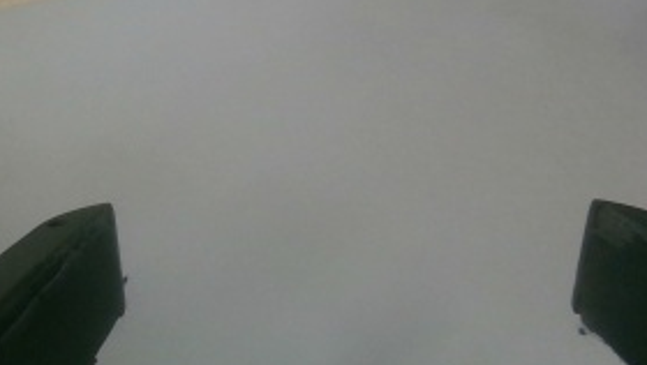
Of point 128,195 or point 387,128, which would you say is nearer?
point 128,195

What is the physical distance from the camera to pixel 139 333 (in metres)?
0.16

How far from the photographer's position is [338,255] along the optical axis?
190 millimetres

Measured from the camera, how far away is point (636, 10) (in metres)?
0.39

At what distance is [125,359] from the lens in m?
0.15

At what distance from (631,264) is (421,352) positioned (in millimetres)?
93

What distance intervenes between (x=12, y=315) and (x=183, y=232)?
0.445 feet

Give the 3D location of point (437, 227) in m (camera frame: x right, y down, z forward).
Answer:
(0.046, 0.018, 0.205)

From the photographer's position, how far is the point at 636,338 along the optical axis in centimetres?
8.0

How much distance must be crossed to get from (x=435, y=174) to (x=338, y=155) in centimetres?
4.5

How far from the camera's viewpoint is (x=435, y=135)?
0.831 ft

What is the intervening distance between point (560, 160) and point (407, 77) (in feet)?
0.32

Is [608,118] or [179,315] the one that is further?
[608,118]

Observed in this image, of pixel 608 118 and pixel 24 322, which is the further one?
pixel 608 118

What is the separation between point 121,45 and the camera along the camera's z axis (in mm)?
313

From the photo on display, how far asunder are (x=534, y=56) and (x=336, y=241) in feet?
0.68

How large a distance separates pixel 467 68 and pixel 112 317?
0.27 m

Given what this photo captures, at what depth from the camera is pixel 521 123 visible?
265mm

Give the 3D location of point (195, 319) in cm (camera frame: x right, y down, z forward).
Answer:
(-4.3, 4.6, 16.5)

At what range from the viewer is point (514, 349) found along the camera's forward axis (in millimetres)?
164

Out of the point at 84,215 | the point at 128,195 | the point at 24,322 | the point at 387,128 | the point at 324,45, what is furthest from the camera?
the point at 324,45

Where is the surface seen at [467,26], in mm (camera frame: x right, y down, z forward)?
(100, -108, 354)

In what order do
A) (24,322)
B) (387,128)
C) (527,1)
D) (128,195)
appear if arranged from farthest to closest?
(527,1) → (387,128) → (128,195) → (24,322)
